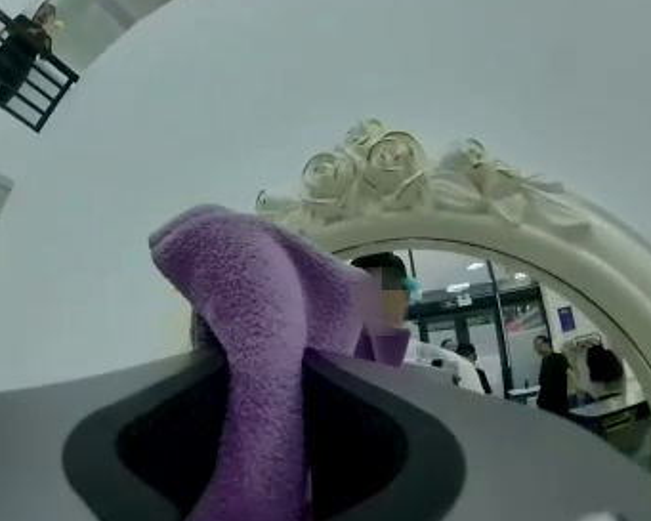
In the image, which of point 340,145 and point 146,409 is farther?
point 340,145

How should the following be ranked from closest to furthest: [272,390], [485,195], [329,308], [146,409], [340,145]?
[146,409] < [272,390] < [329,308] < [485,195] < [340,145]

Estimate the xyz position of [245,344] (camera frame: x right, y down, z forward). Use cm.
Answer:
(-2.7, 3.0, 9.8)

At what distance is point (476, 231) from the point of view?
7.85 inches

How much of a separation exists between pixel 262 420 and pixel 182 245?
0.234 feet

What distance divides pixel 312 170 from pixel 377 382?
0.186 metres

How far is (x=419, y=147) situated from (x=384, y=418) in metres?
0.191

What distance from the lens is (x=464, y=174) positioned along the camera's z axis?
0.193 m

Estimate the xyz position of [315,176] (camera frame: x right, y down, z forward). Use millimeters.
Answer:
(-7, -69, 231)

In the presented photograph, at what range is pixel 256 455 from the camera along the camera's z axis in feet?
0.299

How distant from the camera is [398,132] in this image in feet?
0.702

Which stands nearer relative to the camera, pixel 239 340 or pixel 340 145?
pixel 239 340

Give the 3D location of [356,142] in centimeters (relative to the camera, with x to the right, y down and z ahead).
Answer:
(2.7, -9.6, 22.5)

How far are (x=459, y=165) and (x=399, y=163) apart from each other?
0.139 feet

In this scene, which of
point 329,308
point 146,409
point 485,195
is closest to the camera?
point 146,409

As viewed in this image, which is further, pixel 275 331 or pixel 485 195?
pixel 485 195

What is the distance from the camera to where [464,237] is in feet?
0.683

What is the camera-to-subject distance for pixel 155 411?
0.196 ft

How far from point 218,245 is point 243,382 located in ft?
0.167

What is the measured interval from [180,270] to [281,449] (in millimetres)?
76

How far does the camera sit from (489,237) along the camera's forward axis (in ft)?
0.646

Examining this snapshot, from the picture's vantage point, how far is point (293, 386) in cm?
10.1

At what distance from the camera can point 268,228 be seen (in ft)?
0.370
